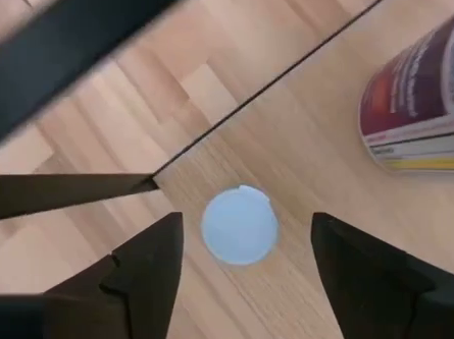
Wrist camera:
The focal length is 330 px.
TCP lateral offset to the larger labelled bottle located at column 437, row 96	Right by 55 millimeters
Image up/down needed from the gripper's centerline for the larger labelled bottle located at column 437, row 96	Up
